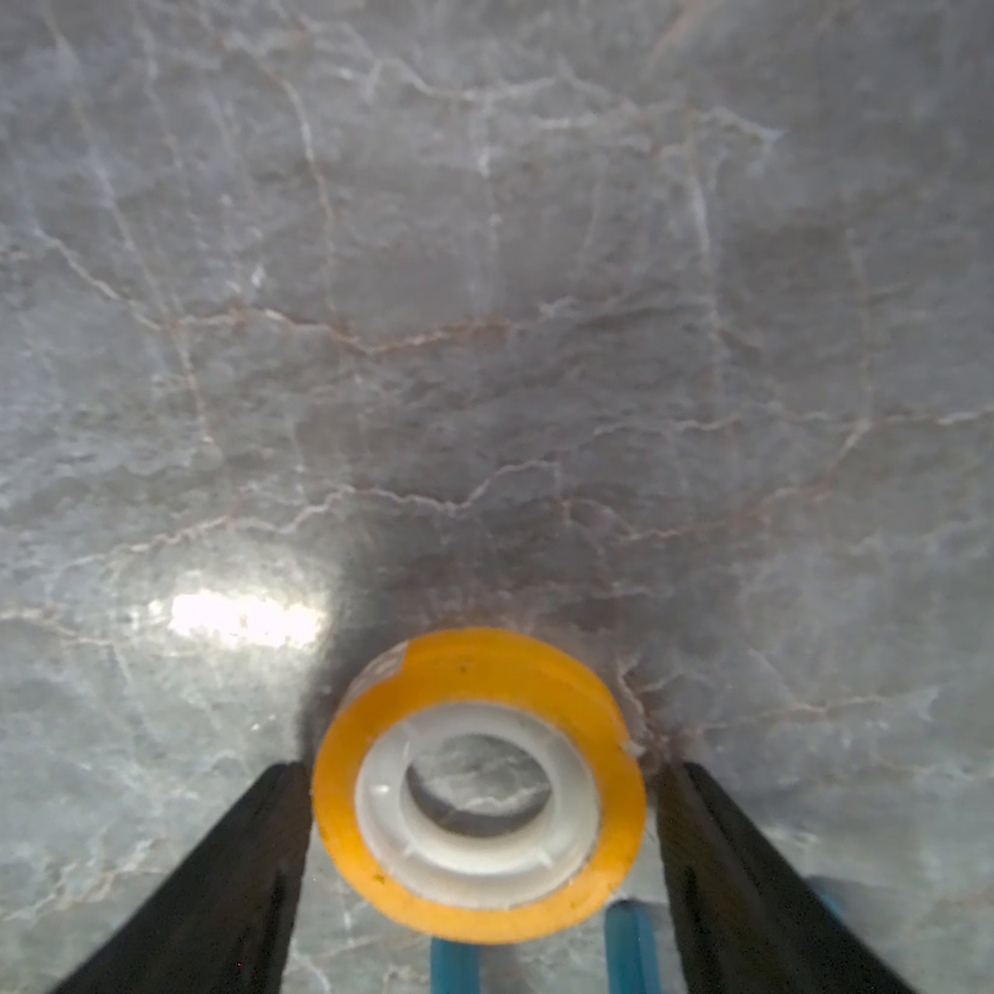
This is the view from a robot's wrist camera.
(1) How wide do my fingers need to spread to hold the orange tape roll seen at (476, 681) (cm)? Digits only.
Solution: 5.3
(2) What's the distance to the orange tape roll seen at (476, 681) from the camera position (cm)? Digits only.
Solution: 8.3
